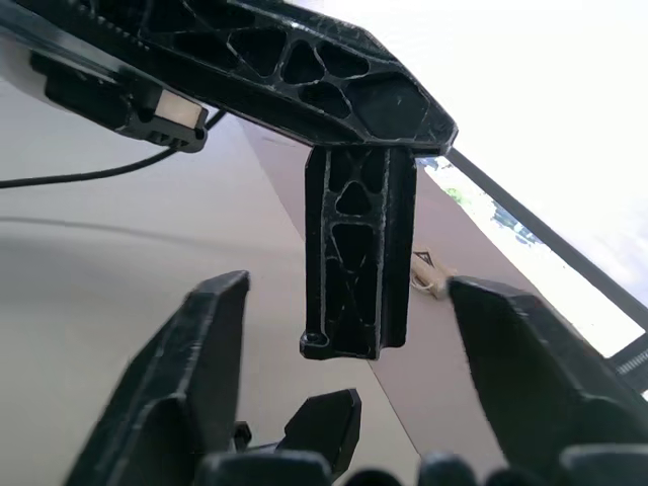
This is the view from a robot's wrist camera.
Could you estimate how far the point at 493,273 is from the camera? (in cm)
58.2
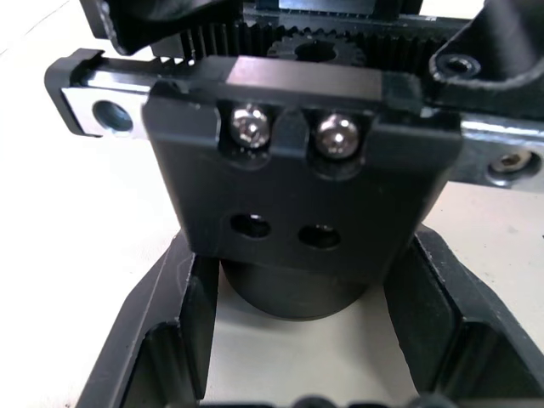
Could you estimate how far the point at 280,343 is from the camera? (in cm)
8.7
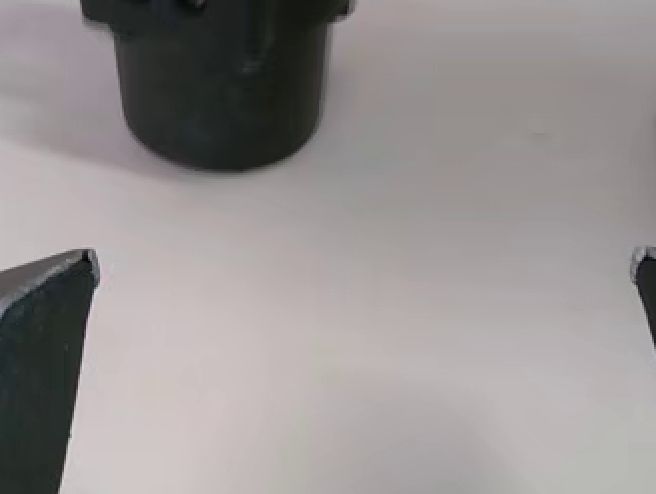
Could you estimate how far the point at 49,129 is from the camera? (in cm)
18.9
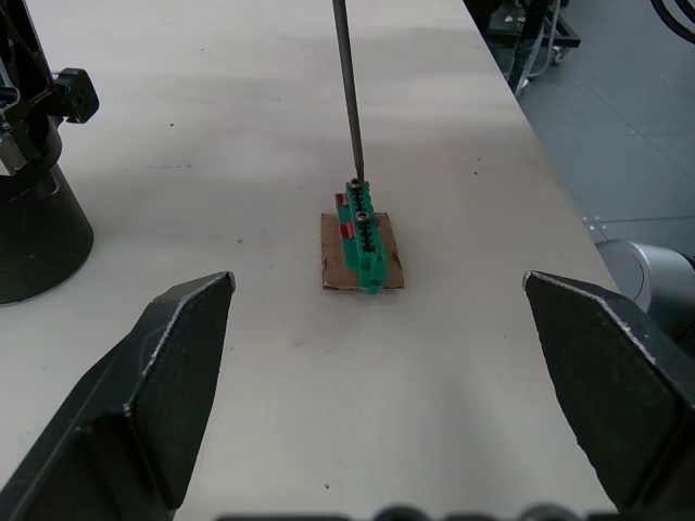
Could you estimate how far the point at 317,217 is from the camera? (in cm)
17.6
